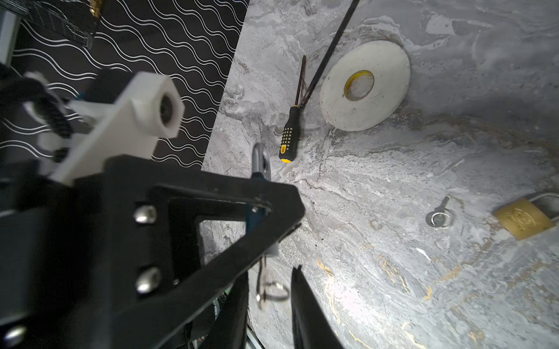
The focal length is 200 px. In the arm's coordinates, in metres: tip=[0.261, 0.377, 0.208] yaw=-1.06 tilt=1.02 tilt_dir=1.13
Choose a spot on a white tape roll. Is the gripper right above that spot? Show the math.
White tape roll: pixel (365, 84)
Going straight down, the gripper lands at: (267, 281)
Gap right in the picture ≈ 0.016 m
Gap up in the picture ≈ 0.210 m
Picture right, in the arm's axes = (cos(yaw), sin(yaw)) = (cos(-1.06), sin(-1.06)) = (0.489, -0.872)
Picture up, in the arm's axes = (-sin(yaw), cos(yaw)) = (0.872, 0.489)
Move = gap right × picture right + gap up × picture up = 0.016 × (0.489, -0.872) + 0.210 × (0.872, 0.489) = (0.191, 0.089) m
Target = tip + move = (0.261, 0.377) + (0.191, 0.089) = (0.452, 0.466) m
Distance to move = √(0.191² + 0.089²) = 0.211 m
Lined up (within 0.02 m)? 0.211 ≥ 0.02, so no
